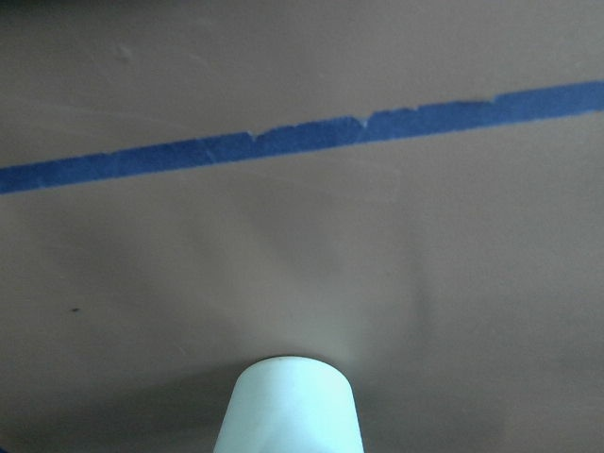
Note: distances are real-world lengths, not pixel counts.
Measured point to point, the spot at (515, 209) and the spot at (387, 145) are 5.0 cm apart.
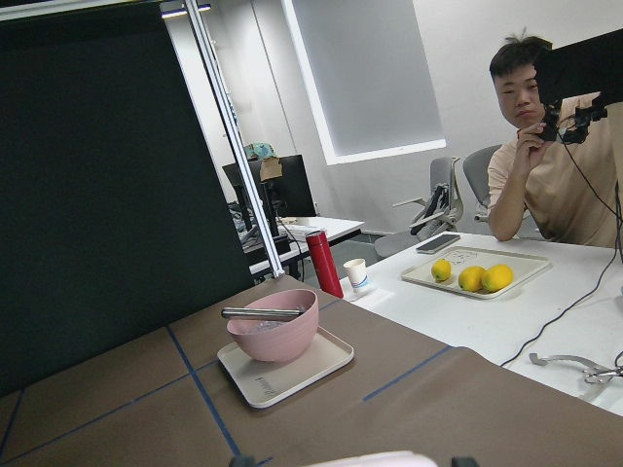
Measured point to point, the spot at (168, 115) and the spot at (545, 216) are 121.0 cm apart.
